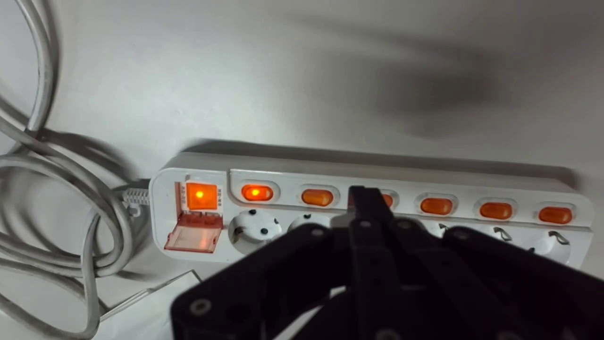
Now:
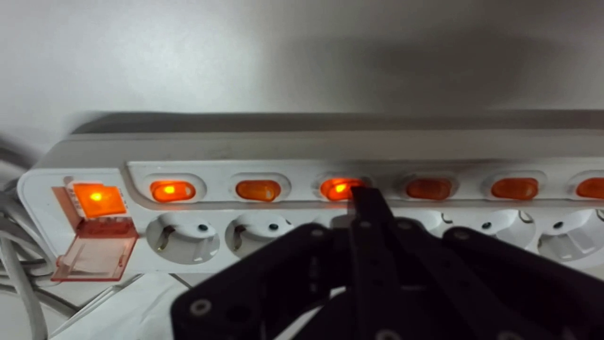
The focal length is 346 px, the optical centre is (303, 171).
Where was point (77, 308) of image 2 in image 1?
[109, 308]
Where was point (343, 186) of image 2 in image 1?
hidden
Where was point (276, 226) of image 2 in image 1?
hidden
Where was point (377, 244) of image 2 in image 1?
on the gripper
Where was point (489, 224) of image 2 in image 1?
hidden
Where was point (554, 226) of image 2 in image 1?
hidden
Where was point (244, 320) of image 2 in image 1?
on the gripper
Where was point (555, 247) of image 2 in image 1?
hidden
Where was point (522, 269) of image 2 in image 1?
on the gripper
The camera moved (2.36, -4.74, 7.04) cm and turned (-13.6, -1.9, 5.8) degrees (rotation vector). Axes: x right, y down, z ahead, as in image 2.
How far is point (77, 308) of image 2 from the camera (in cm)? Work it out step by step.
Same point in image 1: (109, 308)
Lens distortion: small
Corrected for the turn = (109, 308) rotated by (13.6, 1.9, -5.8) degrees = (146, 235)
Disparity in y = 235 - 308 = -73 px
Pixels from centre = 235 - 171 = 64 px
Depth = (focal length * move down - pixels from centre * move ahead) / disparity = (346 * (-4.74) - 64 * 7.04) / (-73) = (-1640.04 - 450.56) / (-73) = -2090.6 / (-73) = 28.6 cm
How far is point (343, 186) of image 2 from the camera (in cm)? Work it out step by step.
Same point in image 1: hidden, so can't triangulate
Estimated depth ≈ 16.6 cm
